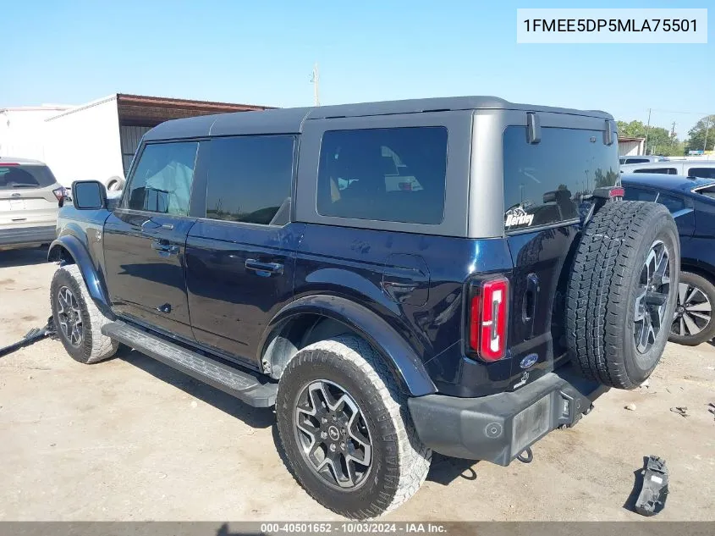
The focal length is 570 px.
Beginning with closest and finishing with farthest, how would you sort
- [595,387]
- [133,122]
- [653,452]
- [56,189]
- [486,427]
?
[486,427] < [595,387] < [653,452] < [56,189] < [133,122]

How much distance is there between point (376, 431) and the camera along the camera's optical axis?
2607 mm

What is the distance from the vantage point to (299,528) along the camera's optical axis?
2.85 meters

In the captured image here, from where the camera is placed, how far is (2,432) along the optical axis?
12.5 feet

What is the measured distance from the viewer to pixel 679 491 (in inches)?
123

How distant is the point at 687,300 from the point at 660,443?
2.10 metres

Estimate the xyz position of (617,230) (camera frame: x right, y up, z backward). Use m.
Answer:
(1.18, 0.17, -2.59)

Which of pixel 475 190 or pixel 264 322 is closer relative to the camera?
pixel 475 190

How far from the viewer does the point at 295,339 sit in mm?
3174

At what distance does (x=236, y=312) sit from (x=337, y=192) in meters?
0.98

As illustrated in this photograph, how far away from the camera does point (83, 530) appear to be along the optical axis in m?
2.84

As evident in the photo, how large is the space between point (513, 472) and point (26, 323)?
5319mm

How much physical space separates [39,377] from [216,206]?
99.0 inches

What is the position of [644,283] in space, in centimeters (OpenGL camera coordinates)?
(142, -8, -282)

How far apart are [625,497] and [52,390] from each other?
4.08 meters

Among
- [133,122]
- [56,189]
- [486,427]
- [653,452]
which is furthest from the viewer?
[133,122]

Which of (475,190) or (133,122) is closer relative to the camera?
(475,190)

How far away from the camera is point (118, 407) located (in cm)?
418

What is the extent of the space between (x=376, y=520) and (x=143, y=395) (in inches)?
91.1

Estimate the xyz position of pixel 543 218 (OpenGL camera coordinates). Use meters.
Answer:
(0.88, 0.23, -2.69)

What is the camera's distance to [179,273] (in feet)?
12.0

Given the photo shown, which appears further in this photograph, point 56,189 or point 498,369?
point 56,189

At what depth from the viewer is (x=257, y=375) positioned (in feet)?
11.3
